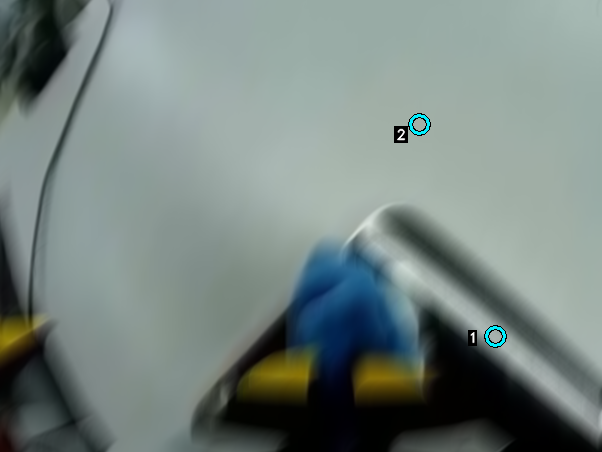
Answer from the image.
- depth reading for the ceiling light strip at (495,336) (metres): 0.12
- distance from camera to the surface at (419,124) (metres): 0.15
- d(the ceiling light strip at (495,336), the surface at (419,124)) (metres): 0.11
